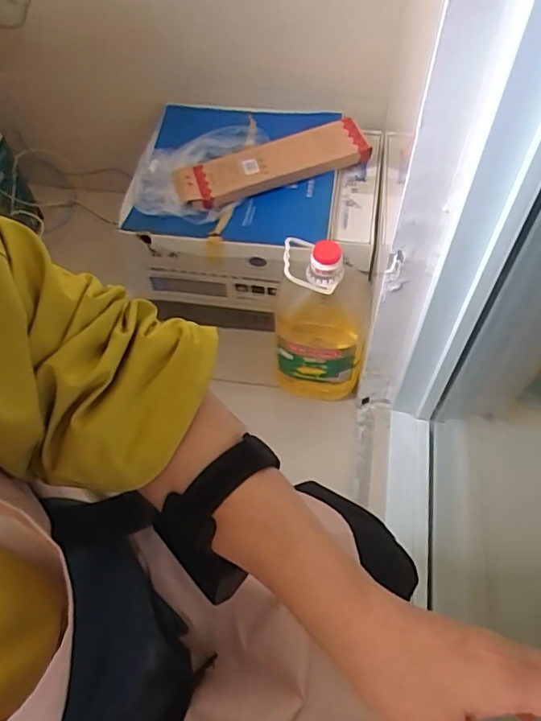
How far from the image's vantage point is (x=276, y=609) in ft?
1.476

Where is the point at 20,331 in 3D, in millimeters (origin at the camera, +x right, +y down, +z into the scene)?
(-117, -13, 261)

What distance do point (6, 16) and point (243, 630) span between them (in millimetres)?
1037

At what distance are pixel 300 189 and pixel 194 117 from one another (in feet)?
0.904

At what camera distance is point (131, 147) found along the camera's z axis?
4.197ft

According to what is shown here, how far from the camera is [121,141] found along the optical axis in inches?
50.18

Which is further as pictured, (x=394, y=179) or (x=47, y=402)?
(x=394, y=179)

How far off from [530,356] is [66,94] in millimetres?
1107

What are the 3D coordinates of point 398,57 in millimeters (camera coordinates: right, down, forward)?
(247, -582, 1066)

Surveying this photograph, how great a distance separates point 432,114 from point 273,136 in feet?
1.924

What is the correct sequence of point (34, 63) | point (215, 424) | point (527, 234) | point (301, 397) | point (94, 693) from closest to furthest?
point (215, 424)
point (94, 693)
point (527, 234)
point (301, 397)
point (34, 63)

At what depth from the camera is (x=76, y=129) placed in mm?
1272

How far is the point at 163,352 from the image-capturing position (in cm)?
32.1

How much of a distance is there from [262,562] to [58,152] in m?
1.243

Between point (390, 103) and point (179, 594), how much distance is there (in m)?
1.028

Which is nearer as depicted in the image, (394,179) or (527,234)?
(527,234)

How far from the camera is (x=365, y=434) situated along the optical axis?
992mm

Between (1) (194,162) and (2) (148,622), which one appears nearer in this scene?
(2) (148,622)

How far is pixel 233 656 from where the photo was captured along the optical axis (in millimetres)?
447

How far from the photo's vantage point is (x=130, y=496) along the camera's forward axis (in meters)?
0.437

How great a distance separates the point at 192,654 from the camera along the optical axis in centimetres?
47.0

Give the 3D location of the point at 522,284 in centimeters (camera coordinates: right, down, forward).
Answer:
(31.1, -9.4, 68.4)

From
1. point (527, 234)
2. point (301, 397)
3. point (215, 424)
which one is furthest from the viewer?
point (301, 397)
